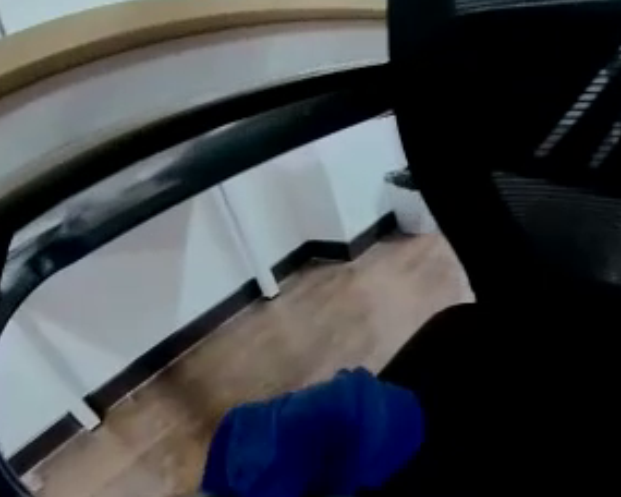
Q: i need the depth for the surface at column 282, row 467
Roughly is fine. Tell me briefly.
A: It's about 3 inches away.
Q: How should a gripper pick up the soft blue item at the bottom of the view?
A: Pinch a fold of it firmly and lift slowly so it doesn't slip or snag.
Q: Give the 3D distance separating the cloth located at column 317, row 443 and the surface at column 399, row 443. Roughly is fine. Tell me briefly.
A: Somewhere around 2 inches.
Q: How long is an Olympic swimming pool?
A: 50 metres
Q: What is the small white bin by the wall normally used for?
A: It is normally used for holding rubbish until it is emptied.
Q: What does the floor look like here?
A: It is a light brown floor that looks like wood.
